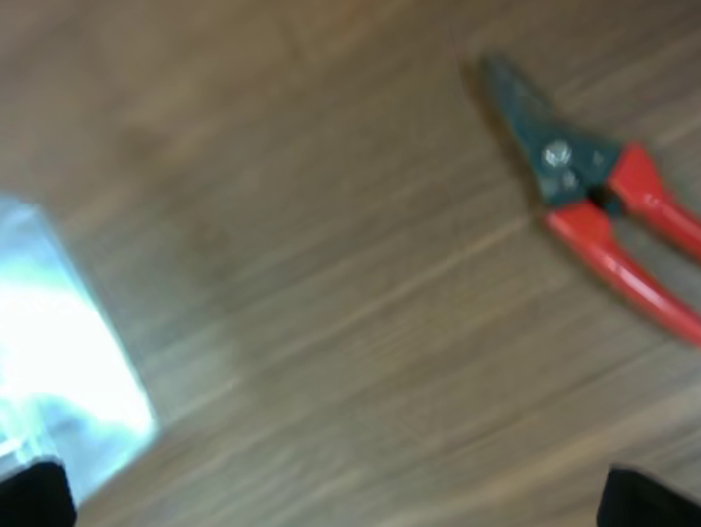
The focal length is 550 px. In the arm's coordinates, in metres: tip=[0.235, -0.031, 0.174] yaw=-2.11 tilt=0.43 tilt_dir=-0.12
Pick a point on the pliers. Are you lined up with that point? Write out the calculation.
Pliers: pixel (595, 172)
Spot straight below the gripper: (403, 343)
Gap right in the image ≈ 0.087 m
Gap up in the image ≈ 0.082 m
Image right, in the arm's axes = (cos(yaw), sin(yaw)) = (cos(-2.11), sin(-2.11)) = (-0.513, -0.858)
Image up, in the arm's axes = (-sin(yaw), cos(yaw)) = (0.858, -0.513)
Move = gap right × image right + gap up × image up = 0.087 × (-0.513, -0.858) + 0.082 × (0.858, -0.513) = (0.026, -0.117) m
Goal = tip + move = (0.235, -0.031) + (0.026, -0.117) = (0.261, -0.148) m
Distance to move = √(0.026² + (-0.117)²) = 0.120 m
Lined up (within 0.02 m)? 0.120 ≥ 0.02, so no
